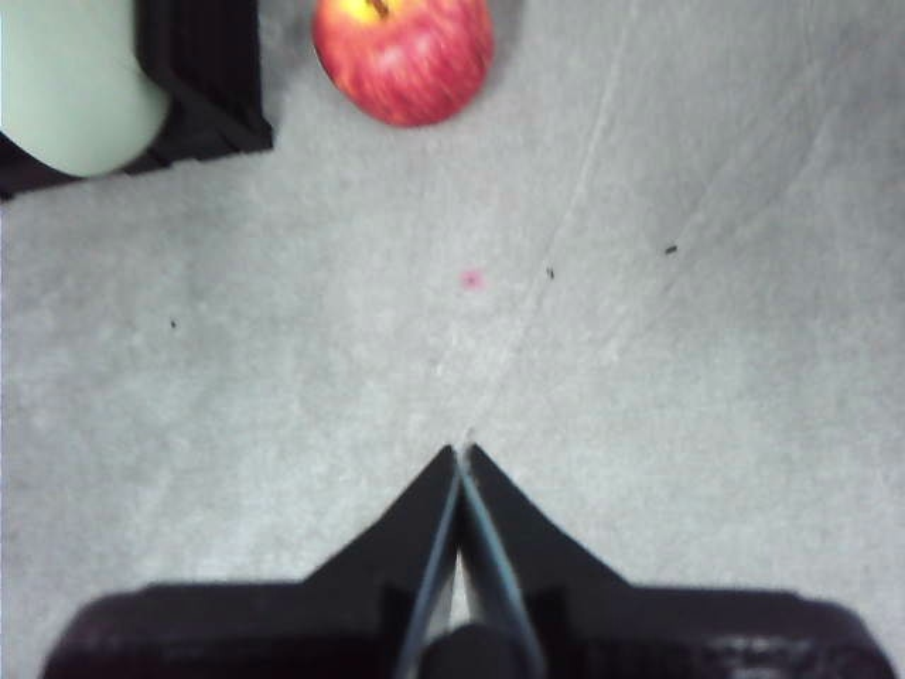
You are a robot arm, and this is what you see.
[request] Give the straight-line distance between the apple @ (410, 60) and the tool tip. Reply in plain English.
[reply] The separation between the fingertips and the apple @ (410, 60) measures 0.187 metres.
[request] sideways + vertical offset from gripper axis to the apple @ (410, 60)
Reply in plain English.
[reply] The in-plane displacement from the gripper axis to the apple @ (410, 60) amounts to 0.021 metres to the left and 0.084 metres up.
